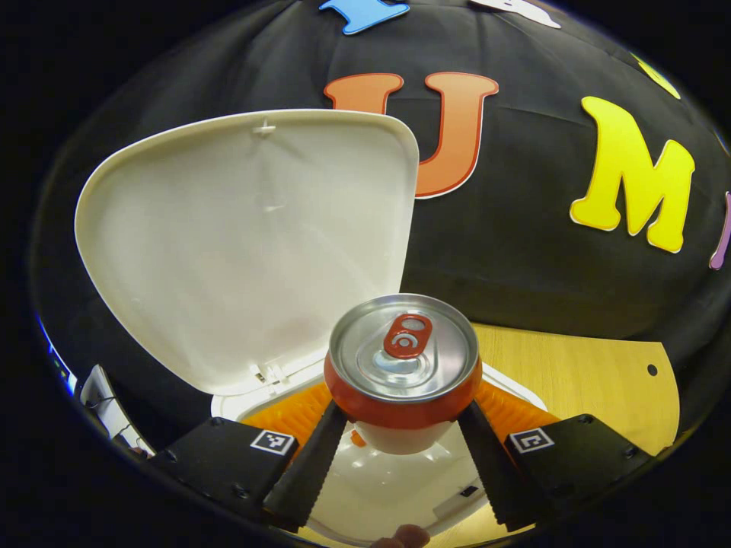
Operator: Is the distance from the camera to the point at (381, 195) greater than the distance to the point at (531, 312)? True or false?
Robot: False.
Operator: Hey, which is nearer the camera, the point at (466, 294) or the point at (564, 260)?
Robot: The point at (564, 260) is the nearer one.
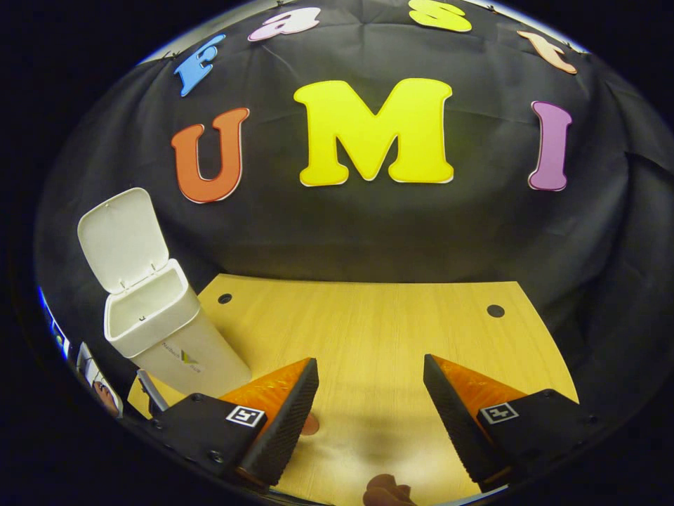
Operator: Is the distance from the camera to the point at (457, 104) greater than the distance to the point at (533, 211)? True or false?
Robot: False.
Operator: Hey, which is nearer the camera, the point at (305, 391) or the point at (469, 107)?
Robot: The point at (305, 391) is the nearer one.
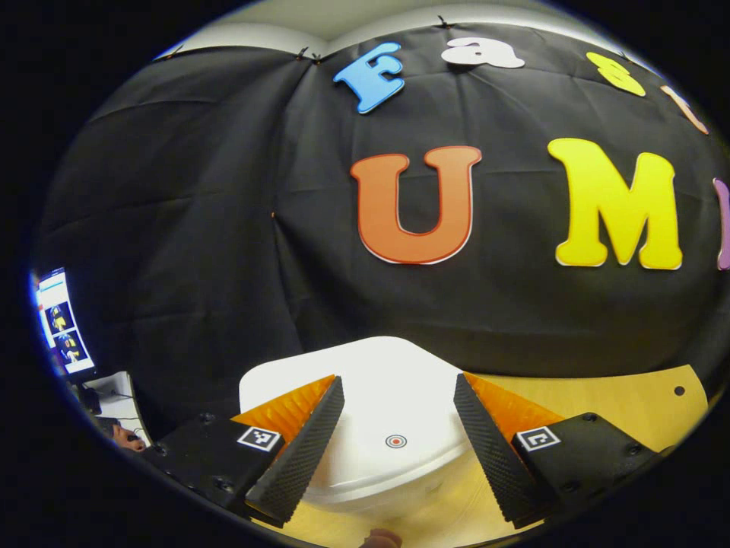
Operator: Is the distance from the camera to the point at (571, 215) greater than the distance to the point at (420, 191)? True or false?
Robot: False.
Operator: Hey, which is nearer the camera, the point at (332, 260) or the point at (499, 213)?
Robot: The point at (499, 213) is the nearer one.
